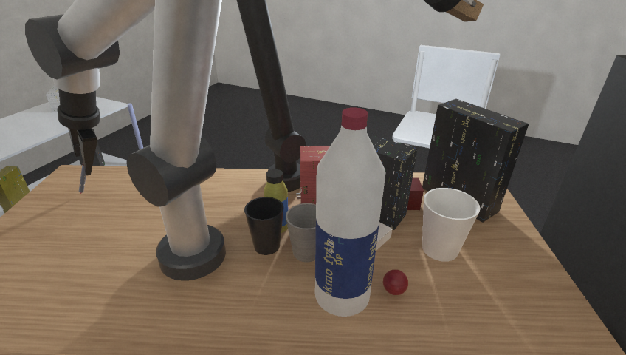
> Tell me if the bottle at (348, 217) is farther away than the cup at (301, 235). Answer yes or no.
no
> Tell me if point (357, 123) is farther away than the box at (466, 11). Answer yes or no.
no
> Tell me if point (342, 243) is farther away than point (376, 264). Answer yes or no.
no
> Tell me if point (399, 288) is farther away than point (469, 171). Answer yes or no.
no
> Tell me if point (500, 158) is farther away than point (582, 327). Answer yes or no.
yes
